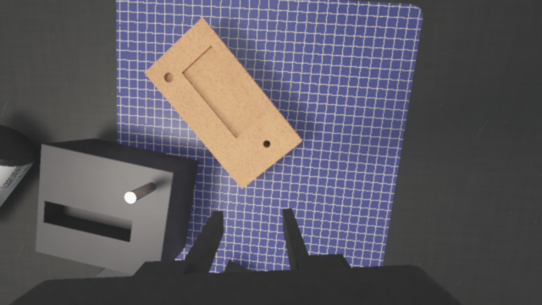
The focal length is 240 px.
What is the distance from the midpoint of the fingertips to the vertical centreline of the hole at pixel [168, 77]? approx. 13.8 cm
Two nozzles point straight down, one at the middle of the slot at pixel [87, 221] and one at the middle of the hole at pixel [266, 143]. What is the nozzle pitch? approx. 18.1 cm
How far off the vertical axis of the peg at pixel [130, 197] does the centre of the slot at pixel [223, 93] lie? approx. 10.4 cm
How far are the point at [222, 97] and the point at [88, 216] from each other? approx. 18.4 cm
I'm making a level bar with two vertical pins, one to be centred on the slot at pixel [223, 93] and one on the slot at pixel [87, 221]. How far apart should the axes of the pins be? approx. 17.3 cm
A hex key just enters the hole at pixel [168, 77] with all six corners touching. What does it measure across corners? approx. 1.0 cm
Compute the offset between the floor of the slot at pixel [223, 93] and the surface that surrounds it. approx. 0.4 cm
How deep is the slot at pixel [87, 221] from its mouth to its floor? approx. 2.0 cm
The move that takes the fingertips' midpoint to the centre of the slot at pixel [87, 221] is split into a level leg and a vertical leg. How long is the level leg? approx. 16.8 cm
